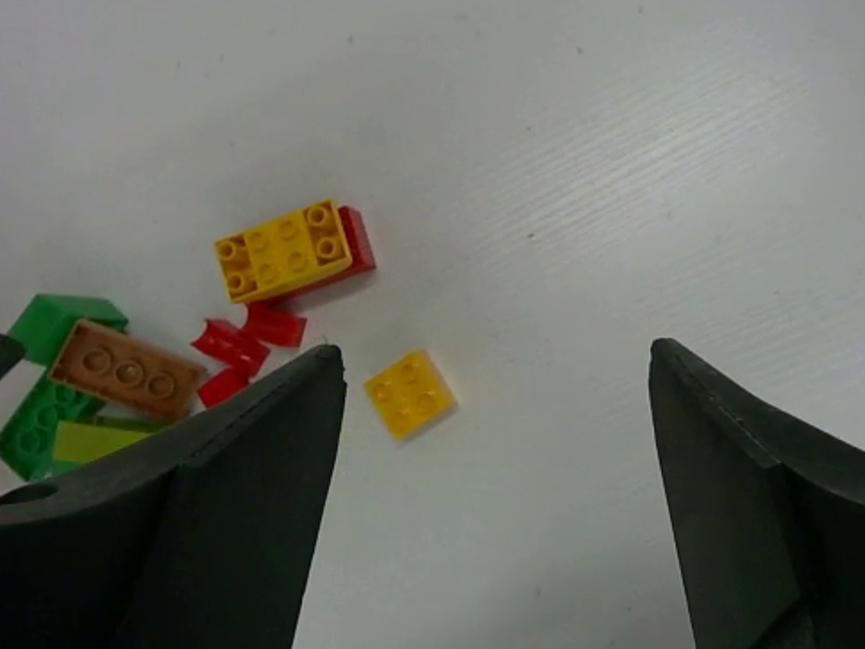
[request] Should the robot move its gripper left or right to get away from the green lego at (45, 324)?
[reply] right
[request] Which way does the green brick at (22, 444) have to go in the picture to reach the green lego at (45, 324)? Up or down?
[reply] up
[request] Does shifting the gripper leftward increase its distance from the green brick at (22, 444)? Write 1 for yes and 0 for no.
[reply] 0
